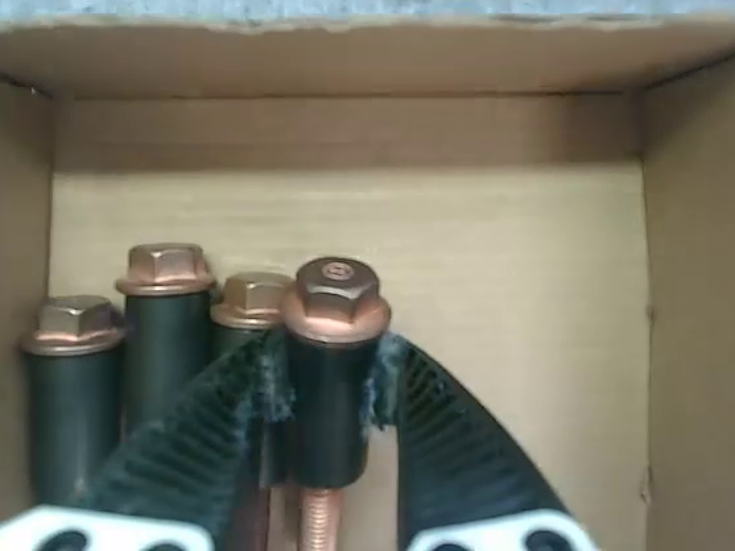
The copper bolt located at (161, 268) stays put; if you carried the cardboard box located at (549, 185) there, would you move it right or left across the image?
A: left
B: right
A
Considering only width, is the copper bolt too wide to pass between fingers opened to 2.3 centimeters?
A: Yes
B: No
B
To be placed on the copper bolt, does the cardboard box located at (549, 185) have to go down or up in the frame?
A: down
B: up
A
